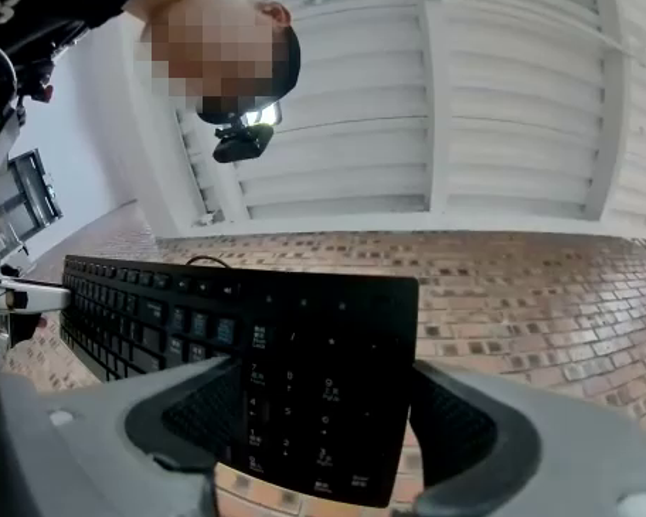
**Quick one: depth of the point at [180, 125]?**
56.8 in.

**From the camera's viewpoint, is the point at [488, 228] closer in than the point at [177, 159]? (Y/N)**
Y.

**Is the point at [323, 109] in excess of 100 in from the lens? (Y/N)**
N.

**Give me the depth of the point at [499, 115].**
39.5 in.

